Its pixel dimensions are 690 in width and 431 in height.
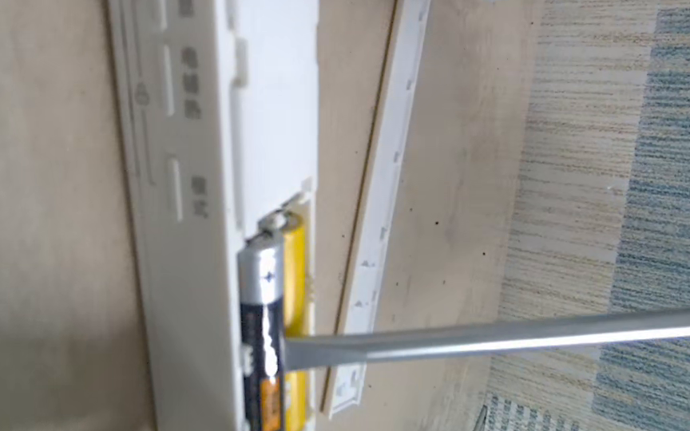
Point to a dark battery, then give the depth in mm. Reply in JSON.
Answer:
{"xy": [263, 345], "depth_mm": 88}

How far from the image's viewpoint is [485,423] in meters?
0.711

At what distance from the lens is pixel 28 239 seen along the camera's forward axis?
0.226 ft

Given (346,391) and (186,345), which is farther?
(346,391)

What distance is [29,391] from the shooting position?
0.074m

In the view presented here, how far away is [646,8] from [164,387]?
63.7cm

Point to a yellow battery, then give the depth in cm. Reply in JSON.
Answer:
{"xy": [295, 273], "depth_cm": 9.5}

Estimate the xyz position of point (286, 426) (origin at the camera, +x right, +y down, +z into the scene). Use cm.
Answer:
(-1.2, 3.6, 10.0)

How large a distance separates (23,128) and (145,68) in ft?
0.064

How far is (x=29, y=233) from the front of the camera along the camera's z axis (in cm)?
6.9

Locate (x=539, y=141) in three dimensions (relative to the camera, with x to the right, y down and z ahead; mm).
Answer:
(206, -78, 645)

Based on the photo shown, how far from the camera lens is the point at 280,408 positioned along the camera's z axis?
0.096m

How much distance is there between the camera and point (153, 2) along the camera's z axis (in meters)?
0.071

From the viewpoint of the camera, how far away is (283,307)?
92mm

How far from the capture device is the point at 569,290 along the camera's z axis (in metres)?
0.654

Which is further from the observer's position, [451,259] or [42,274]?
[451,259]

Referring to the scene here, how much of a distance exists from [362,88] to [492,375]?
0.589 metres

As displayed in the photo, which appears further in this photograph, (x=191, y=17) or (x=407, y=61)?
(x=407, y=61)

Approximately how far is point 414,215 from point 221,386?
0.180m
